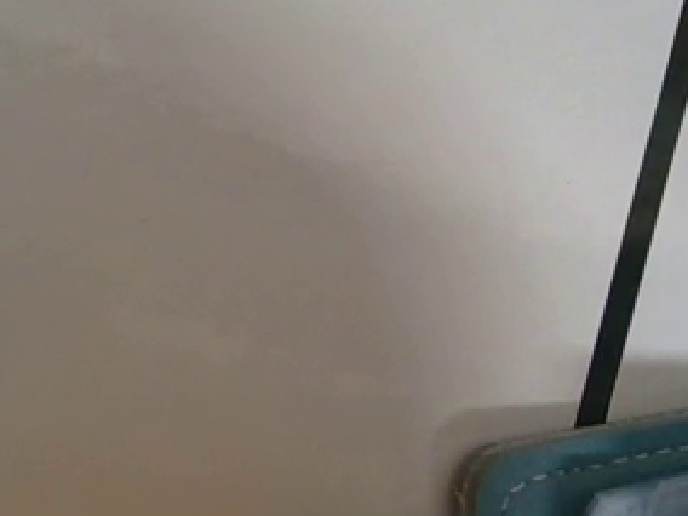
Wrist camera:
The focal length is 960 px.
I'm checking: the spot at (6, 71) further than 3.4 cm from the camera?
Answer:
Yes
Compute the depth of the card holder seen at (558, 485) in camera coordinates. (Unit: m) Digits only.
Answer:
0.093
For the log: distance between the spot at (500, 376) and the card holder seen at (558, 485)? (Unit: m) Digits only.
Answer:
0.012
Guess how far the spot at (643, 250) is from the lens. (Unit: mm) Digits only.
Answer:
105
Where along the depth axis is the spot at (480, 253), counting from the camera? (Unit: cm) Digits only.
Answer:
9.7
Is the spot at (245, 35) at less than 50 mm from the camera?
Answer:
No
